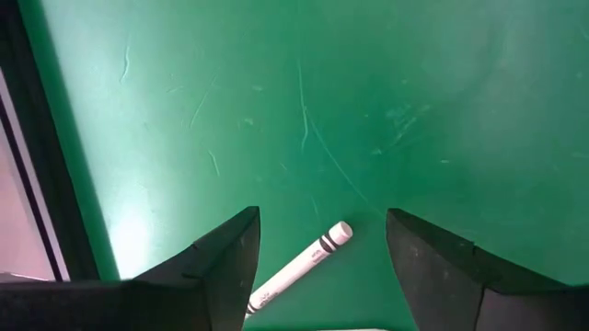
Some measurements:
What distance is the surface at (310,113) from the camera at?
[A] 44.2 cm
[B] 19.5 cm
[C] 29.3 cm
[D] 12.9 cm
D

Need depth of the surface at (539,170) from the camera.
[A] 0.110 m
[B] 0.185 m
A

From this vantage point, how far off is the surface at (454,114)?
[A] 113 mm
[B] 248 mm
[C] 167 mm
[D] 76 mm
A

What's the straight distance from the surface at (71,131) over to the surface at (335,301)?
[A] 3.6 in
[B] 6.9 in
B

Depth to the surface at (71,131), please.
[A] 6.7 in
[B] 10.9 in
A

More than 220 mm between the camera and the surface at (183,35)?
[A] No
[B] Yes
A

